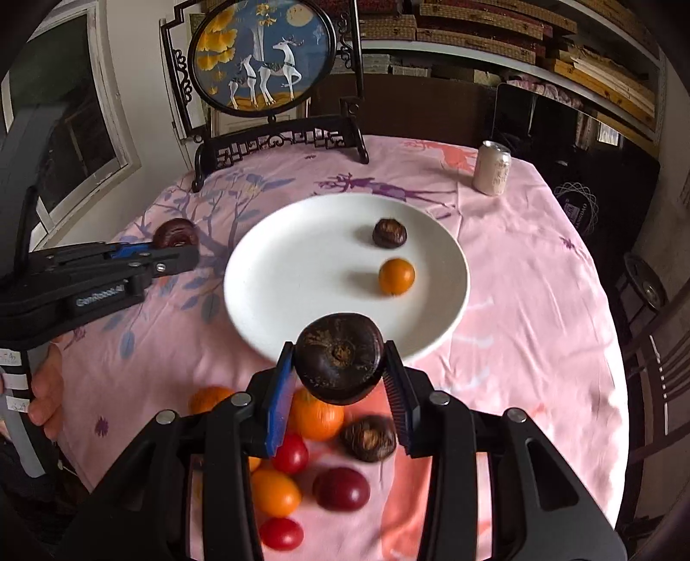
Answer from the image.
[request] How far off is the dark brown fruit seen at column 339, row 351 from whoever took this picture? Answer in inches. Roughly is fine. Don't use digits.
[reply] Four inches
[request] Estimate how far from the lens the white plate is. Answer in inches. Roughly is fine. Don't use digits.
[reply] Twelve inches
